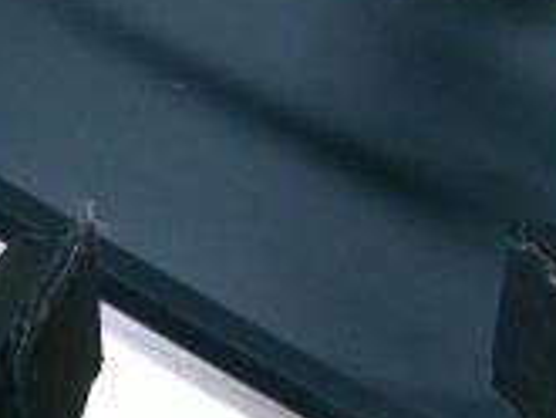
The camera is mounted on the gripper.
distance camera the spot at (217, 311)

The depth is 0.203 metres.

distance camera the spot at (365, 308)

The depth is 0.201 metres.

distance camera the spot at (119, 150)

The depth is 0.209 metres.

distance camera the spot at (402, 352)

The depth is 0.200 metres.

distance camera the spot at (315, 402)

The depth is 0.196 metres.

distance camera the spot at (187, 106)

The depth is 0.209 metres.

